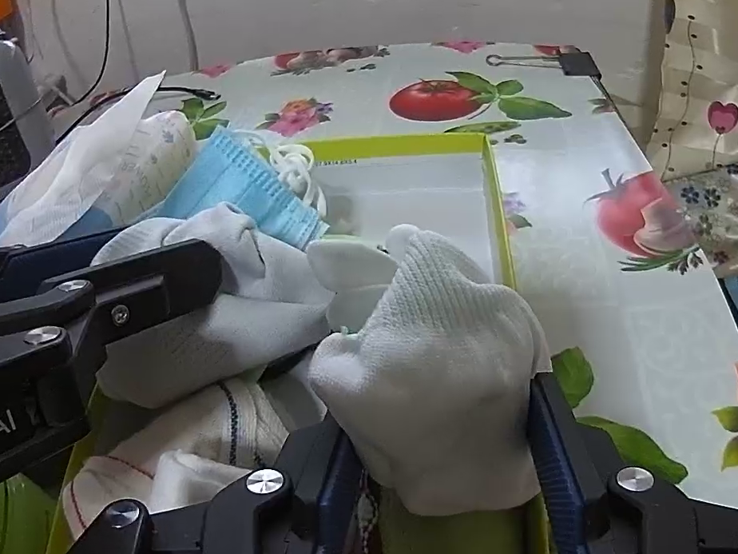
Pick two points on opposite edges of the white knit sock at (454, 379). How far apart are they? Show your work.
Physical size: about 5.0 cm
Edge pixels: (377, 480), (519, 295)
Size in pixels = sqrt((519 - 377)^2 + (480 - 295)^2) = 233 px
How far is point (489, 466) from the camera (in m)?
0.103
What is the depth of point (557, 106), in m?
0.333
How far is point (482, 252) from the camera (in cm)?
22.8
